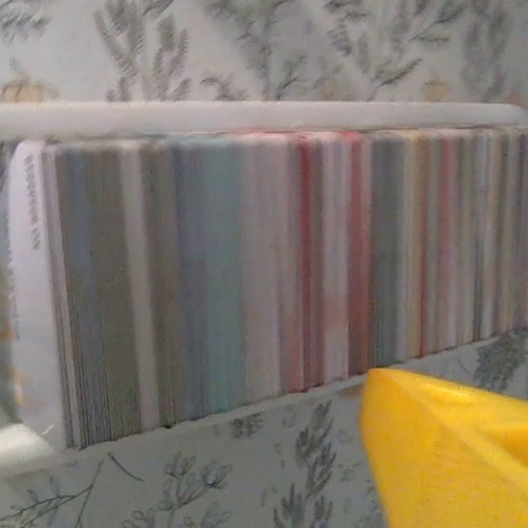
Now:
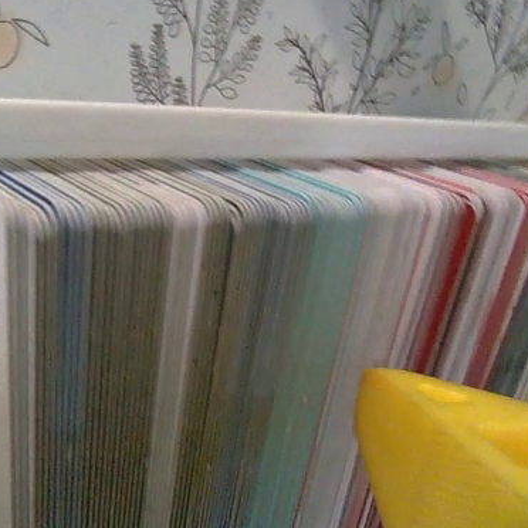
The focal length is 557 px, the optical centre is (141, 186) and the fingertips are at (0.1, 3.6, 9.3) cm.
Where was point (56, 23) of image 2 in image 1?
[61, 82]
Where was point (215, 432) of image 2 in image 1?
[170, 280]
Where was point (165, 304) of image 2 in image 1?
[123, 192]
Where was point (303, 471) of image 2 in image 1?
[238, 321]
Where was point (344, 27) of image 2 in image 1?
[246, 67]
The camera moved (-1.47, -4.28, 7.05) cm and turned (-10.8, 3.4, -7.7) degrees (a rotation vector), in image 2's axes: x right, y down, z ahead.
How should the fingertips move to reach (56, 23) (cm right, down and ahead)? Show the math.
Match in image 1: (61, 82)
Lens distortion: small
With the camera's turn undone = (61, 82) rotated by (10.8, -3.4, 7.7) degrees = (44, -46)
Shift in y = -46 - 23 = -69 px
Pixels from centre = -46 - 186 = -232 px
Depth = (focal length · move down - pixels from centre · move ahead) / shift = (557 · (-4.28) - (-232) · 7.05) / (-69) = (-2383.96 - (-1635.6)) / (-69) = -748.36 / (-69) = 10.8 cm
Right of the camera = (x - centre x) · depth / focal length = (56 - 141) · 10.8 / 557 = -1.6 cm
Down from the camera = (y - centre y) · depth / focal length = (23 - 186) · 10.8 / 557 = -3.2 cm
From the fingertips = (right, down, depth) - fingertips = (-1.6, -3.2, 10.8) - (0.1, 3.6, 9.3) = (-1.7, -6.8, 1.5) cm
Between the fingers? no
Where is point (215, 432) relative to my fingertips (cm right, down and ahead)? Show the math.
Match in image 1: (170, 280)
Lens distortion: small
With the camera's turn undone = (170, 280) rotated by (10.8, -3.4, 7.7) degrees = (131, 175)
Shift in y = 175 - 432 = -257 px
Pixels from centre = 175 - 186 = -11 px
Depth = (focal length · move down - pixels from centre · move ahead) / shift = (557 · (-4.28) - (-11) · 7.05) / (-257) = (-2383.96 - (-77.55)) / (-257) = -2306.41 / (-257) = 9.0 cm
Right of the camera = (x - centre x) · depth / focal length = (215 - 141) · 9.0 / 557 = 1.2 cm
Down from the camera = (y - centre y) · depth / focal length = (432 - 186) · 9.0 / 557 = 4.0 cm
From the fingertips = (right, down, depth) - fingertips = (1.2, 4.0, 9.0) - (0.1, 3.6, 9.3) = (1.1, 0.4, -0.3) cm
Between the fingers? yes
